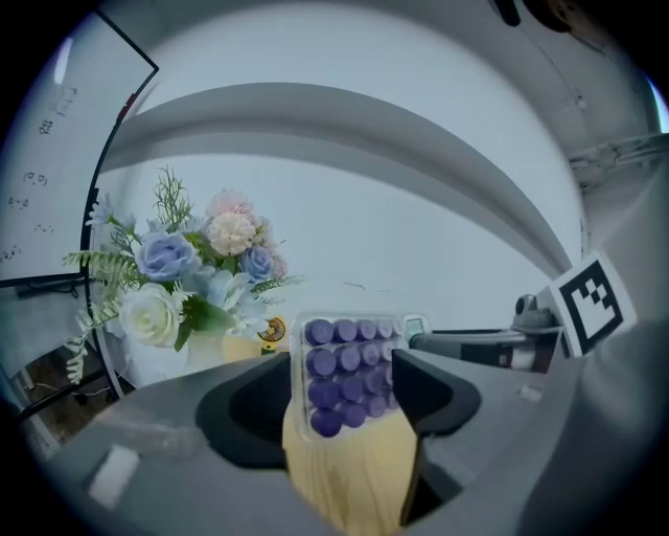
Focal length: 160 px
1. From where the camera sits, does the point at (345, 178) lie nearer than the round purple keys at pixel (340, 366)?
No
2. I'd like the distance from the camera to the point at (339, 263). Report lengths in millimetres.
451
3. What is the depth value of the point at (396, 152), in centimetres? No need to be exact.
43
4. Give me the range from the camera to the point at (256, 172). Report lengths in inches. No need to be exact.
16
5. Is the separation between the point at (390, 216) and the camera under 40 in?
Yes
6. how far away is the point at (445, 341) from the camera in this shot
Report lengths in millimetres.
108
